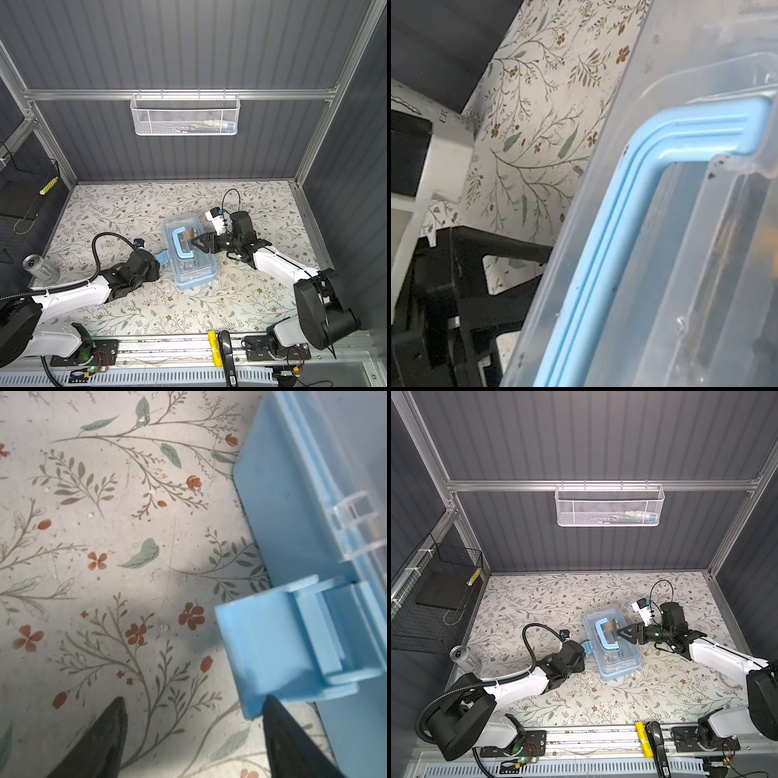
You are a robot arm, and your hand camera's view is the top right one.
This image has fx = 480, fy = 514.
1. Judge whether pixel (463,151) lies more than 53 centimeters away from the camera.
No.
2. What's the camera depth reading for the handle at pixel (576,360)? Report lengths in centimetres. Just the number.
16.3
3. Nearer to camera: pixel (730,145), or pixel (499,13)?
pixel (730,145)
4. Verify: pixel (545,195) has smaller depth from the camera than pixel (489,134).
Yes.
5. Could you estimate how far pixel (472,240) is from the camera? Report lengths in centimetres. Just the number.
30.4
6. How far would I have to move to get from the handle at pixel (576,360) to pixel (472,240) in a straight line? Report lengths in centimetres. Just the number.
15.7
7. what is distance of pixel (587,18) to the camera
Report lengths in centimetres. Just the number.
50.9
8. Please compute the straight-line distance between pixel (730,145) and pixel (463,151). Report lengths in centimetres. Just the number.
13.3
